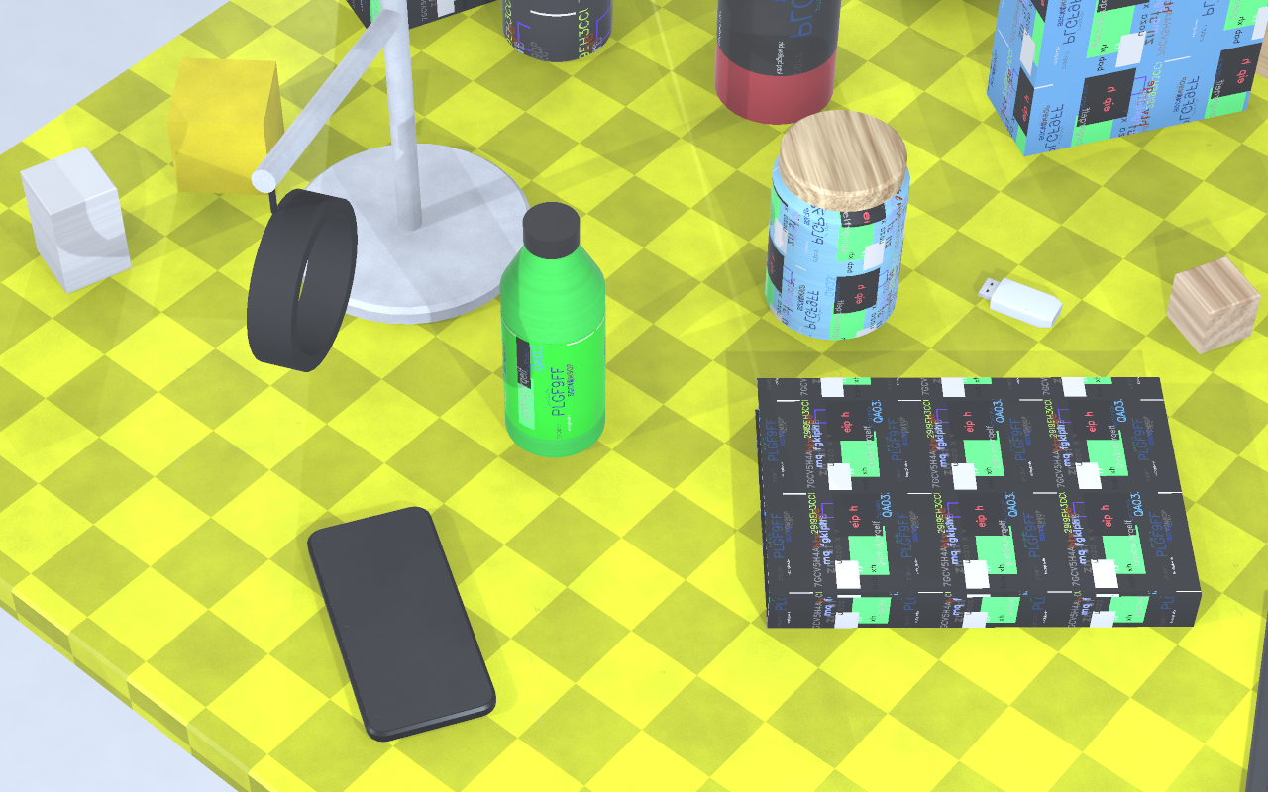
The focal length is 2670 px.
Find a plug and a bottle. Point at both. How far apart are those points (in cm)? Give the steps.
Plug: at (1021, 302), depth ≈ 155.8 cm
Bottle: at (553, 337), depth ≈ 141.5 cm
Difference in the image plane ≈ 27.0 cm
Depth difference = 155.8 - 141.5 = 14.3 cm
Straight-line distance = sqrt(difference in the image plane^2 + depth difference^2) = sqrt(27.0^2 + 14.3^2) = 30.6 cm
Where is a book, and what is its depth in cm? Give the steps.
Location: (972, 504)
Edge pixels: (760, 503), (1183, 501)
Size in the image = sqrt((1183 - 760)^2 + (503 - 501)^2) = 423 px
True size ≈ 22.8 cm
Depth = focal length * true size / size in the image = 2670 * 22.8 / 423 = 143.9 cm
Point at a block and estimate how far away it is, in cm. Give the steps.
Location: (223, 123)
Edge pixels: (222, 193), (227, 60)
Size in the image = sqrt((227 - 222)^2 + (193 - 60)^2) = 133 px
True size ≈ 8.1 cm
Depth = focal length * true size / size in the image = 2670 * 8.1 / 133 = 162.6 cm
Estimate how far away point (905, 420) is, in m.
1.47
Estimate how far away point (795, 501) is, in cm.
143.3
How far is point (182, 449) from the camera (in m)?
1.49
